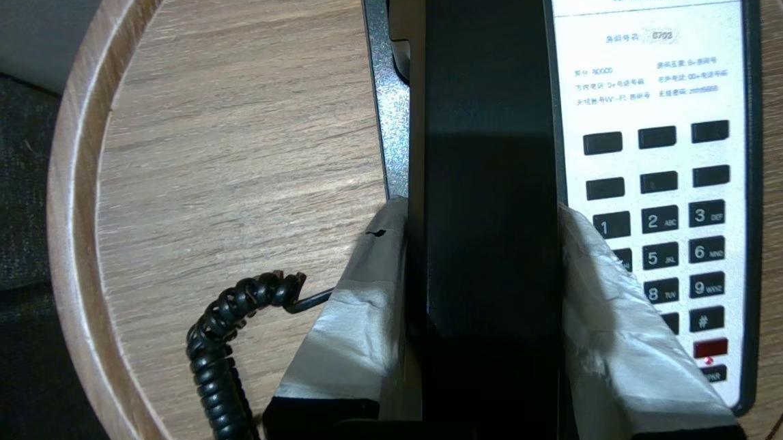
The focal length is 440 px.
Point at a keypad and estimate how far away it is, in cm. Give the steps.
Pixel: (663, 215)
Edge pixels: (642, 221), (677, 217)
Apparent size = √((677 − 642)² + (221 − 217)²) = 35 px
Real size ≈ 1.5 cm
Depth = focal length × real size / apparent size = 440 × 1.5 / 35 = 18.9 cm
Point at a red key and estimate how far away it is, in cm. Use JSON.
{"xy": [714, 347], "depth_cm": 19.3}
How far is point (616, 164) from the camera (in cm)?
17.8
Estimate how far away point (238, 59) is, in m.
0.213
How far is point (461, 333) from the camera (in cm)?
9.1
